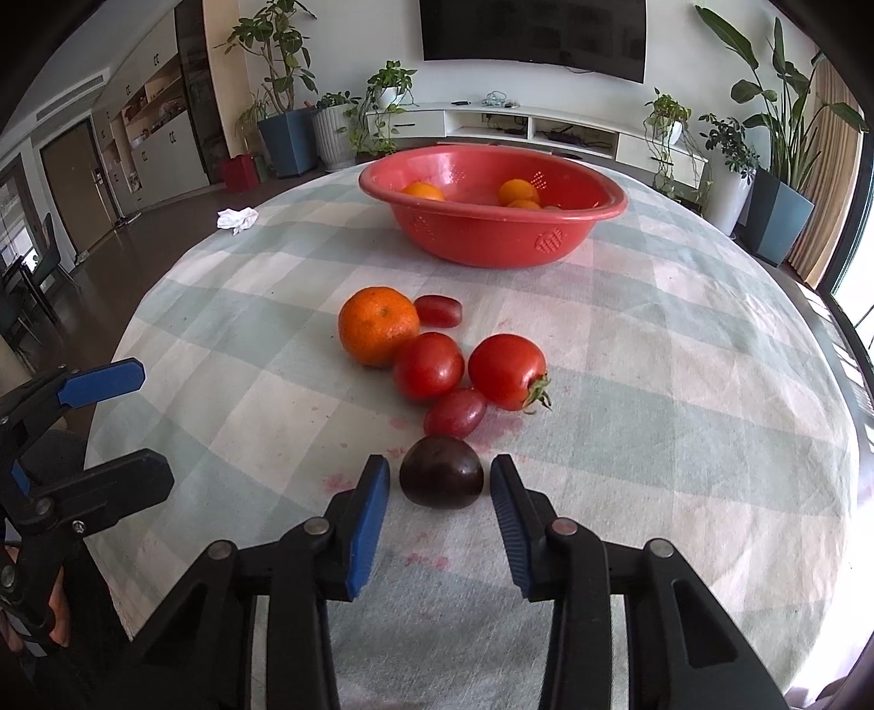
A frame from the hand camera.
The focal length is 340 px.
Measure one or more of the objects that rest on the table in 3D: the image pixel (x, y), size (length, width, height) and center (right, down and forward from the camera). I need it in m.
- dark purple round fruit: [438, 472]; [0.029, 0.021, 0.023]; [0.002, 0.045, 0.115] m
- red tomato: [509, 370]; [0.031, 0.027, 0.027]; [0.029, 0.012, 0.141] m
- red tomato: [429, 366]; [0.028, 0.024, 0.026]; [-0.003, 0.011, 0.144] m

